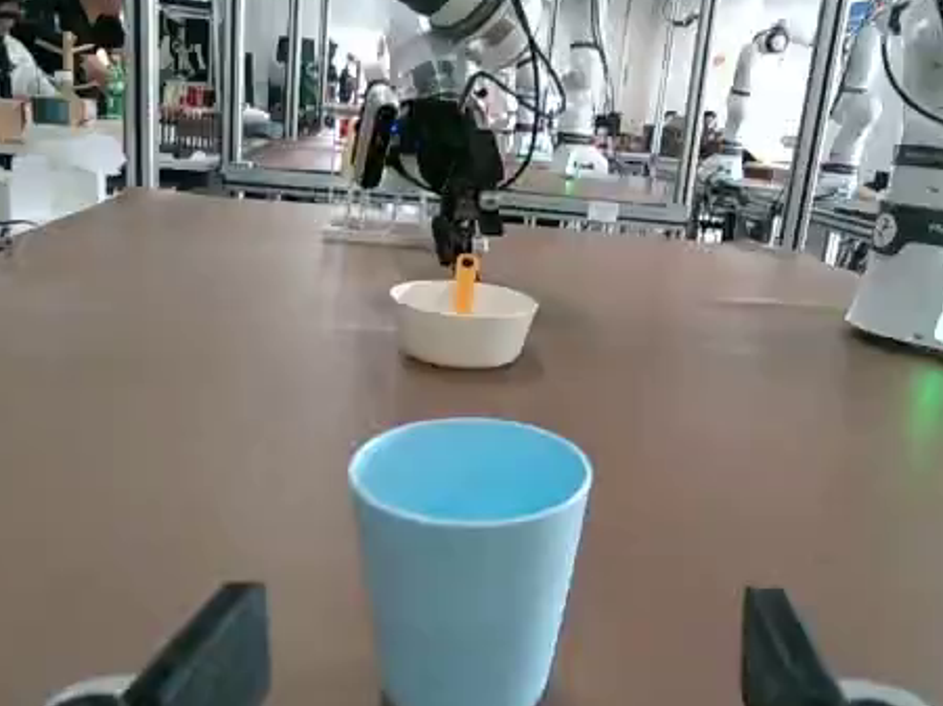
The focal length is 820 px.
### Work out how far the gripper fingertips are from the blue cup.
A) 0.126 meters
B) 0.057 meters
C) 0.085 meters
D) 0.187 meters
C)

